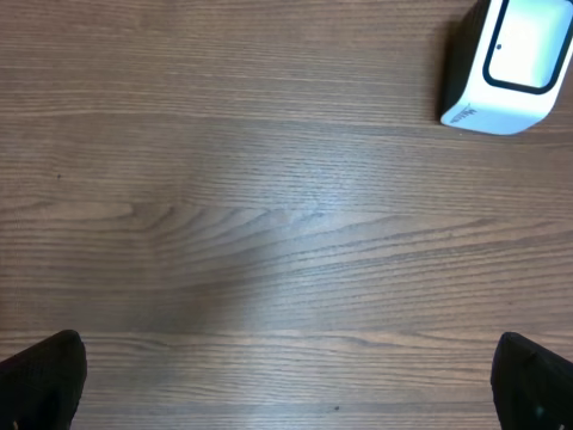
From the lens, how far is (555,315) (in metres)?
0.42

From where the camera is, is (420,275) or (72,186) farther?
(420,275)

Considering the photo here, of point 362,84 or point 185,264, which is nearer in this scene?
point 185,264

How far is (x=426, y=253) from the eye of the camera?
1.335ft

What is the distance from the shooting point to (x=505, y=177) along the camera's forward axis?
42.0 cm

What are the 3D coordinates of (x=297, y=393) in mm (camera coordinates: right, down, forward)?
(11, 179, 386)

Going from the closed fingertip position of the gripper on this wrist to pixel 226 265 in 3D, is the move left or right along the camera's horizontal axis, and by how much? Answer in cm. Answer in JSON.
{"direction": "left", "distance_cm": 5.8}

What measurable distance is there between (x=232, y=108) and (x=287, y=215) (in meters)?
0.12

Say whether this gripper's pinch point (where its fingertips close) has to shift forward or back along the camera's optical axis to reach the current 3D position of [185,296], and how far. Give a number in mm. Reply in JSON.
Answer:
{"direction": "forward", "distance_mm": 281}

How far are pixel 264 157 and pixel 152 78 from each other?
0.441 feet

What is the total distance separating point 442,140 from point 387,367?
24.5 cm

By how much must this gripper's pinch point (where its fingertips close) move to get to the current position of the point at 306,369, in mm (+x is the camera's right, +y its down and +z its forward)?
(21, 121, 293)

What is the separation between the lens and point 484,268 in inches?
16.30

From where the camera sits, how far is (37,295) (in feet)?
1.18

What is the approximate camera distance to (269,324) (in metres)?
0.39

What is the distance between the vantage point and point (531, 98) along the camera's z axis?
1.167ft

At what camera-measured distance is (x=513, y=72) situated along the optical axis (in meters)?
0.35

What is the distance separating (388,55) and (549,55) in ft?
0.48

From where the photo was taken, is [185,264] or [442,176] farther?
[442,176]

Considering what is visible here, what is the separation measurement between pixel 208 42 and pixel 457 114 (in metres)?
0.26

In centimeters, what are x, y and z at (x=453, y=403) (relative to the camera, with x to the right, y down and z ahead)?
(17.5, 19.8, 40.5)

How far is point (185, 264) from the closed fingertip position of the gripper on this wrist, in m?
0.30

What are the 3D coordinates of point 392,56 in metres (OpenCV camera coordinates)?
(0.111, -0.167, 0.409)

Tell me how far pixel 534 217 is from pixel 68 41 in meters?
0.52

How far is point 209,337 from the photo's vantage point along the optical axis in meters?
0.38
